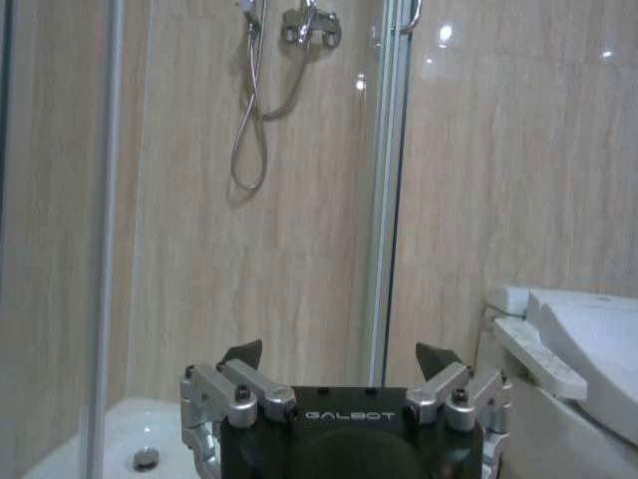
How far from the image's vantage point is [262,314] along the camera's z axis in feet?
3.640

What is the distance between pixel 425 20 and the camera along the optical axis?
44.46 inches

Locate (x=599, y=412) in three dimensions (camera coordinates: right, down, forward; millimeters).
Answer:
(533, 250, 631)

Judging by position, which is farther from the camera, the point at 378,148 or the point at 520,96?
the point at 520,96

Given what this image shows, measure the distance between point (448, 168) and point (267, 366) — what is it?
814 millimetres

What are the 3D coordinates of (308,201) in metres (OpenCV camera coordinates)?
(-0.064, -0.108, 1.119)

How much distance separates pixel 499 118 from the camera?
1135 mm

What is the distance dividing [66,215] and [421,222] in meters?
1.049

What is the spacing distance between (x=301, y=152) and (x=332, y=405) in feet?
3.379

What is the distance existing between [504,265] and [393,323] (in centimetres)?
41.8

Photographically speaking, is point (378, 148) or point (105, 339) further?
point (378, 148)

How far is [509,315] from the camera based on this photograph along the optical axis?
3.100ft

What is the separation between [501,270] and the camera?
1.122 meters

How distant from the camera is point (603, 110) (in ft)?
3.728

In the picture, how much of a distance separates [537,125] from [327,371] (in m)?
0.981

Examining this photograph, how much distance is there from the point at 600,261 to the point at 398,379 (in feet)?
2.536

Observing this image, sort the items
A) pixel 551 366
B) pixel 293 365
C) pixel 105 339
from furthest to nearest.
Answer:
pixel 293 365, pixel 551 366, pixel 105 339

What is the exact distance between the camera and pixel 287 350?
1.109m

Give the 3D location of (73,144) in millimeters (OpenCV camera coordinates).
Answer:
(-666, -193, 831)

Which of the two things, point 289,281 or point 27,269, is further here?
point 289,281

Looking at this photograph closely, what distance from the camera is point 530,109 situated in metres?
1.136

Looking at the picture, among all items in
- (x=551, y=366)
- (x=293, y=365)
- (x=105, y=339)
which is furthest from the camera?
(x=293, y=365)

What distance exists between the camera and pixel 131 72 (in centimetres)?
104.1
